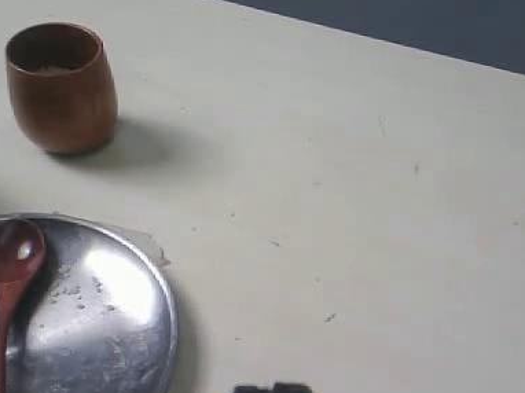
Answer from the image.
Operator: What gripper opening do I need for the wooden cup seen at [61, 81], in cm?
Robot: 7.0
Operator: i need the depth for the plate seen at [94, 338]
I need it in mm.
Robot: 400
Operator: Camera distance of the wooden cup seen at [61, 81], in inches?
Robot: 17.9
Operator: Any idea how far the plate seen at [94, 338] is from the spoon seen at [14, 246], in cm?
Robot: 8.5
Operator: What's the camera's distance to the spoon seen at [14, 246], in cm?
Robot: 43.0
